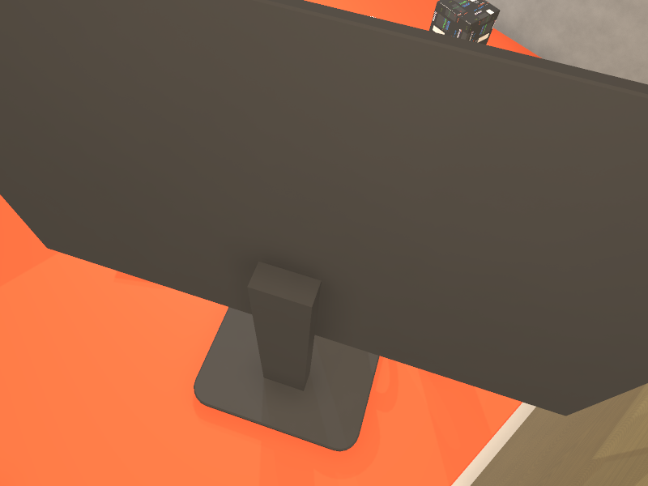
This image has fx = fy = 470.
### Can you tell how far the monitor @ (340, 194) is from the camera in mm? Number only.
286

### Is the spot at pixel (173, 429) more remote from the camera than the spot at pixel (19, 202)? Answer yes or no.
yes

### For the spot at pixel (442, 245) and the spot at pixel (240, 333), whose distance to the camera is larger?
spot at pixel (240, 333)

### Check the photo: how much farther is the spot at pixel (283, 363) than the spot at pixel (569, 121) in mm? Number only.
330

### The monitor @ (340, 194) is how far from the spot at pixel (569, 121) in mm? Number only.
130

